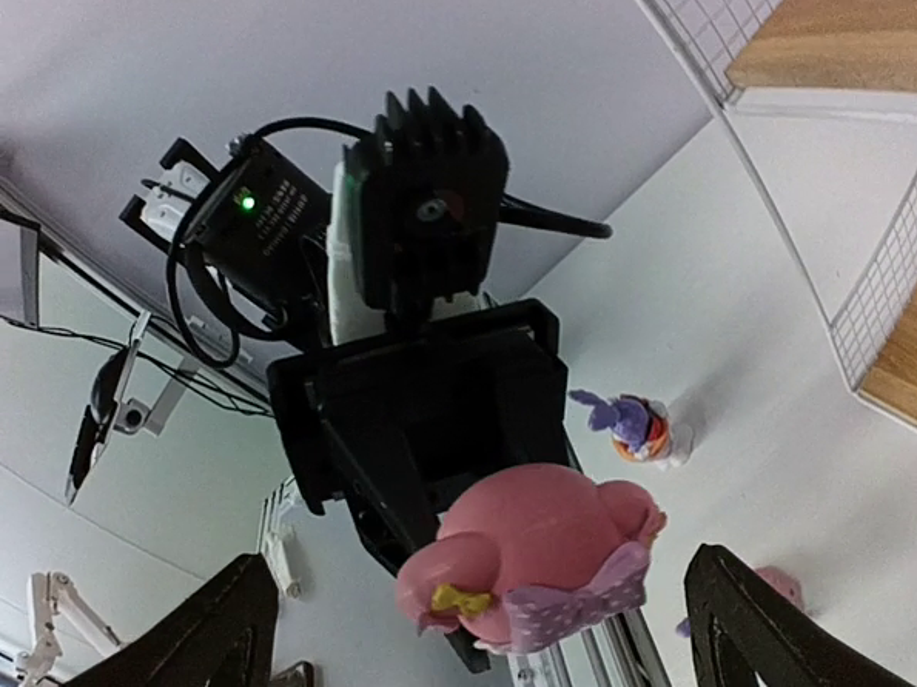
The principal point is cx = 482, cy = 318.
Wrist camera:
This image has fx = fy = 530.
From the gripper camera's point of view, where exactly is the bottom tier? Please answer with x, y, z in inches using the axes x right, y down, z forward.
[10.6, 1.6, 10.4]

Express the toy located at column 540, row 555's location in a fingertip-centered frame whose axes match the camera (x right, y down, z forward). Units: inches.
[0.4, -0.4, -0.2]

